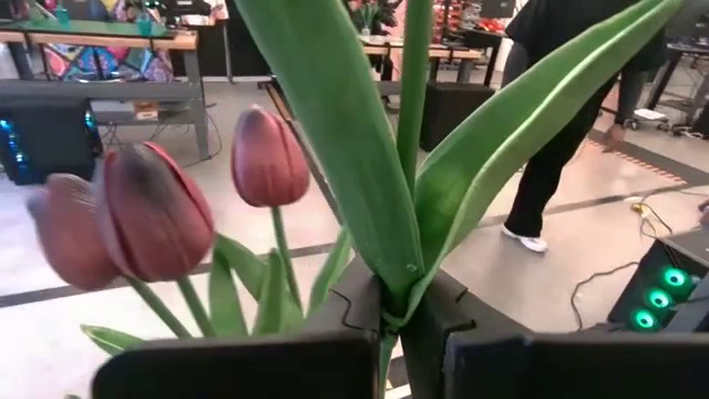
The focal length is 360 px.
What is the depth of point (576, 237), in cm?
232.6
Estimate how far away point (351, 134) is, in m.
0.07
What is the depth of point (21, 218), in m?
1.97
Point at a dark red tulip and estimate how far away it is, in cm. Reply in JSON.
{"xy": [269, 165], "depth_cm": 15.9}
